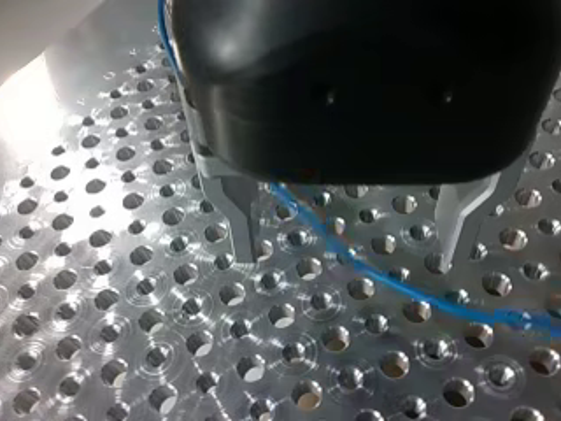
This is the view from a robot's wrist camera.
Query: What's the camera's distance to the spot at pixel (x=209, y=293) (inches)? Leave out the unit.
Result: 7.4
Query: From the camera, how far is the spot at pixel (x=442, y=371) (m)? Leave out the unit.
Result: 0.158
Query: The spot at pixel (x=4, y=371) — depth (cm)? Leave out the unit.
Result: 18.1
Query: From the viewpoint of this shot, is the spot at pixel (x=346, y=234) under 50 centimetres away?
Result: yes
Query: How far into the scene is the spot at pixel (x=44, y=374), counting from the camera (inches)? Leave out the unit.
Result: 7.0
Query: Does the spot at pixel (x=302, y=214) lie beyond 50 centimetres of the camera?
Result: no
